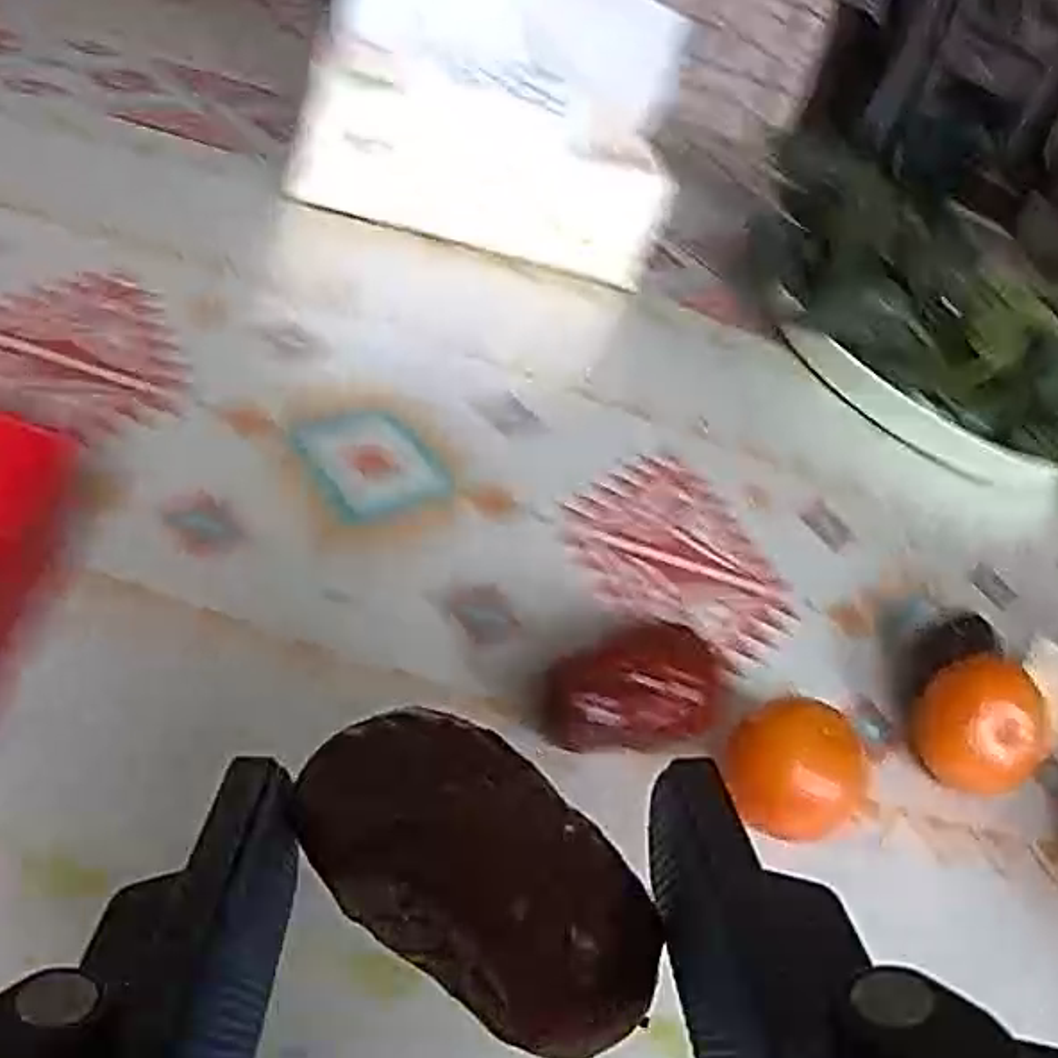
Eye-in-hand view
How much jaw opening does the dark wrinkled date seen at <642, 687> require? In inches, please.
1.1in

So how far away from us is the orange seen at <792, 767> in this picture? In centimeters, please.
23.1cm

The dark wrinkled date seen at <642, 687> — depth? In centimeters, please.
23.3cm

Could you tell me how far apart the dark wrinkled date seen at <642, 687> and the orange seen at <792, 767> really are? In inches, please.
1.5in

